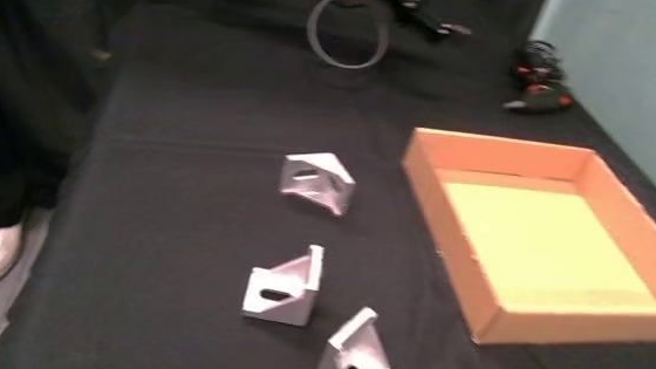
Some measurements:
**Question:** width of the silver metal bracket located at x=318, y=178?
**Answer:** 5.6 cm

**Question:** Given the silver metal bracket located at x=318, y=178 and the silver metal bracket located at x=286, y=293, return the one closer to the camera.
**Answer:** the silver metal bracket located at x=286, y=293

